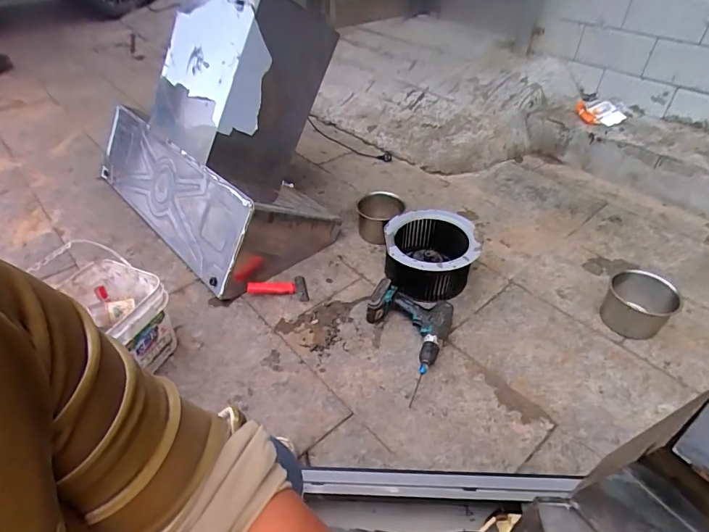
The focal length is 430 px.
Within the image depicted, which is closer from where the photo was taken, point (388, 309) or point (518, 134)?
point (388, 309)

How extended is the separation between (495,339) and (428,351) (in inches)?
7.60

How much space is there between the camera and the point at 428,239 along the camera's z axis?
1287 mm

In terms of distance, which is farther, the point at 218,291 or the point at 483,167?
the point at 483,167

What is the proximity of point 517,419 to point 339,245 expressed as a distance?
70.2 centimetres

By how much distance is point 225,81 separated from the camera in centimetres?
123.8

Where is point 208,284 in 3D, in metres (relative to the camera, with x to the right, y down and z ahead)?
(-0.405, 0.051, 1.188)

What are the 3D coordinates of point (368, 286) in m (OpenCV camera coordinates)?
(0.040, 0.058, 1.199)

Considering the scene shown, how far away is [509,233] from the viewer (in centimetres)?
142.3

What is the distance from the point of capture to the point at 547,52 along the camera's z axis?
7.160 ft

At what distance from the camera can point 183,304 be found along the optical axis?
1.158m

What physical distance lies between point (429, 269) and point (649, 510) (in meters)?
0.761

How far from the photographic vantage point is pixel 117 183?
161.3cm

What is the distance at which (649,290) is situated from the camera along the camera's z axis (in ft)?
3.552

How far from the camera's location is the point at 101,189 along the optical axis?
1667 mm

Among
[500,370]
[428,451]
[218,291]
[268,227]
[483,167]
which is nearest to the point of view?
[428,451]

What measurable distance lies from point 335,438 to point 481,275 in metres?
0.643

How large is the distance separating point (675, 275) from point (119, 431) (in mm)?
1504

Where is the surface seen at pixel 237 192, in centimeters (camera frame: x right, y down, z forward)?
(-30.7, -19.3, 112.5)

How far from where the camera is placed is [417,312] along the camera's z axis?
1068 millimetres

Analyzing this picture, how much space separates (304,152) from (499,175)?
0.837m

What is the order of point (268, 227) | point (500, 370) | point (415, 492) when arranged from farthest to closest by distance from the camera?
point (268, 227)
point (500, 370)
point (415, 492)

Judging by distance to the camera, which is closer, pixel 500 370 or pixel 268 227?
pixel 500 370
